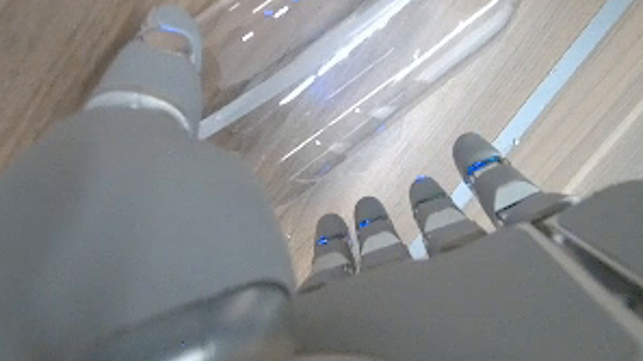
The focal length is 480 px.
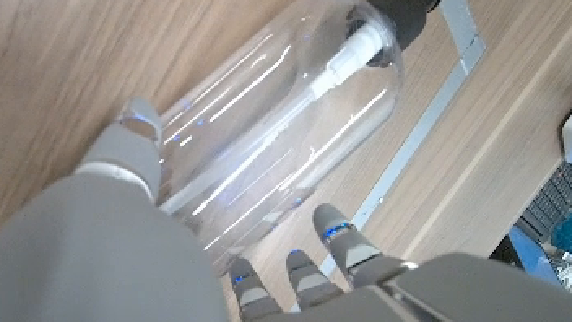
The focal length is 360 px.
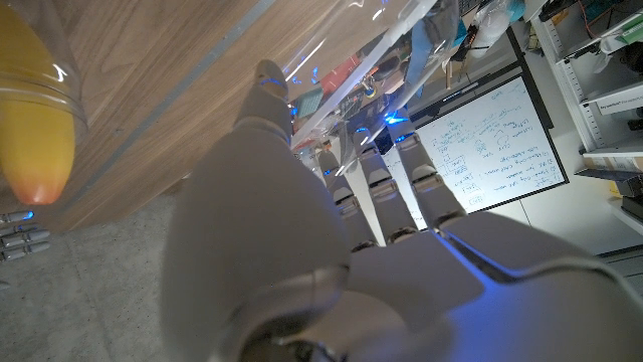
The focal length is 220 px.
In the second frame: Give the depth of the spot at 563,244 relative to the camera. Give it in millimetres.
868 mm
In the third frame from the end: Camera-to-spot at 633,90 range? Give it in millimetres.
344 mm
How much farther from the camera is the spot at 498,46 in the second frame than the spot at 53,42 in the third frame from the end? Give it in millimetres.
182 mm
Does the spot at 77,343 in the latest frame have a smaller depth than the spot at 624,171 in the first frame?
no
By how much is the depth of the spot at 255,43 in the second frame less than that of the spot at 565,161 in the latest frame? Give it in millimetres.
1521 mm
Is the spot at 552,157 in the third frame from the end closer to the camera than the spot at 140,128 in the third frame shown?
yes
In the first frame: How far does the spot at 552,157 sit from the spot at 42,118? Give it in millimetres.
313 mm
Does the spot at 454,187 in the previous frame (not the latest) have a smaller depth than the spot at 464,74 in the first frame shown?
no
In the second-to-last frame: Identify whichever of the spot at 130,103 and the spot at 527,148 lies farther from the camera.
the spot at 527,148
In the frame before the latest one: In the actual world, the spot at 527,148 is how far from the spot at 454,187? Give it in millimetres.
114 mm
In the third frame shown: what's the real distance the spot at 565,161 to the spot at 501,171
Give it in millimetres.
504 mm
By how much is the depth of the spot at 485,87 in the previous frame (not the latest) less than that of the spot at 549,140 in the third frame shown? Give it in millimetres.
1217 mm
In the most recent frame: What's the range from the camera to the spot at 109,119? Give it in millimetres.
381 mm
